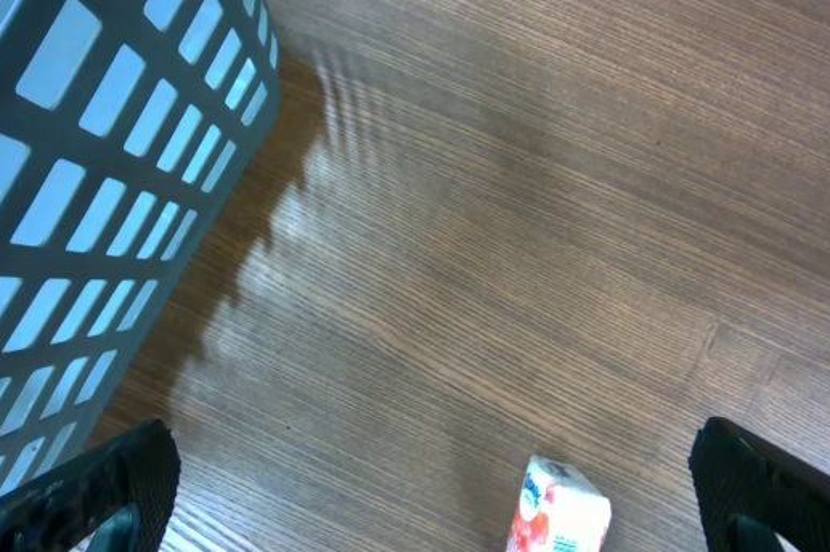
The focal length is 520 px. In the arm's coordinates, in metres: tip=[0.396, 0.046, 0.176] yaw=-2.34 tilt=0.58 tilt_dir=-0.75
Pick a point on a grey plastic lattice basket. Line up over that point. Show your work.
Grey plastic lattice basket: pixel (100, 73)
Going straight down, the gripper lands at: (439, 371)
Offset right in the picture ≈ -0.091 m
Offset up in the picture ≈ 0.088 m
Picture right, in the arm's axes = (cos(yaw), sin(yaw)) = (cos(-2.34), sin(-2.34)) = (-0.696, -0.718)
Picture up, in the arm's axes = (-sin(yaw), cos(yaw)) = (0.718, -0.696)
Move = offset right * picture right + offset up * picture up = -0.091 * (-0.696, -0.718) + 0.088 * (0.718, -0.696) = (0.127, 0.004) m
New position = tip + move = (0.396, 0.046) + (0.127, 0.004) = (0.523, 0.050) m
Distance to move = sqrt(0.127^2 + 0.004^2) = 0.127 m
Lined up to begin with (within 0.02 m)? 0.127 >= 0.02, so no
